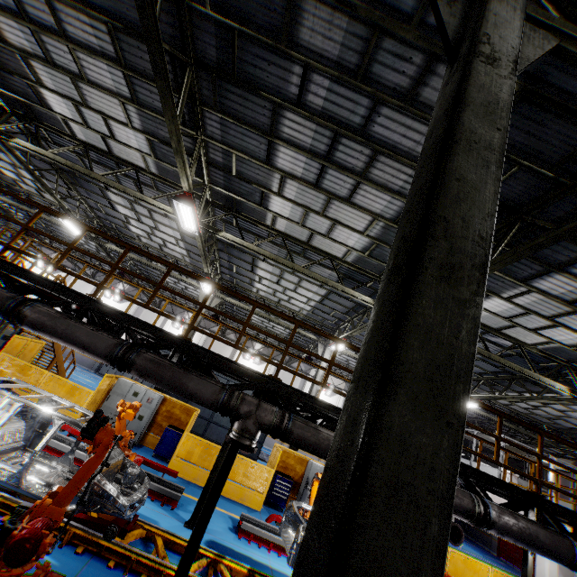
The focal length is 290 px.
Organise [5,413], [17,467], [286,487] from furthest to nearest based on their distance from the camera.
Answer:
[286,487], [17,467], [5,413]

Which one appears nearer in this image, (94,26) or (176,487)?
(94,26)

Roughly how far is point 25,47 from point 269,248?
874 centimetres

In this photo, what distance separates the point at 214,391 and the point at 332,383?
28.4 meters

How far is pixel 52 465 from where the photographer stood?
703cm

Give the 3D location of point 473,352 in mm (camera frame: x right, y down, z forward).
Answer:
(906, 311, 1411)

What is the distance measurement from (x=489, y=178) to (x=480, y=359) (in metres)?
14.3

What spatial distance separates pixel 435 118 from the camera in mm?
2355

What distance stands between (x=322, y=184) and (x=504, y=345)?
989cm

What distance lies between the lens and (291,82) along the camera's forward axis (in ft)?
18.4

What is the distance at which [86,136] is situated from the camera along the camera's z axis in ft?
32.6

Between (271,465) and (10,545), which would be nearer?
(10,545)

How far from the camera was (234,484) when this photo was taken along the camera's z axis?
11.5m

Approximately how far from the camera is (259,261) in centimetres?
1341

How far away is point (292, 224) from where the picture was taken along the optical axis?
9.73 m

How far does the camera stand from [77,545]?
18.2 ft

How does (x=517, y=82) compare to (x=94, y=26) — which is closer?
(x=517, y=82)

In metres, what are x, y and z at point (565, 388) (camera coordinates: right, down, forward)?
(9.86, 3.54, 10.26)

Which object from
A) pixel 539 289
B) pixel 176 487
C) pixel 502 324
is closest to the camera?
pixel 539 289

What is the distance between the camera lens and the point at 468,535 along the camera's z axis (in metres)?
28.4

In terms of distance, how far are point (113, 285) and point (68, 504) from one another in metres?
31.1

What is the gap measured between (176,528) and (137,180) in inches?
450

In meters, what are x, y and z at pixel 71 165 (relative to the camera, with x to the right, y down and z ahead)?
(-7.38, -4.19, 9.82)
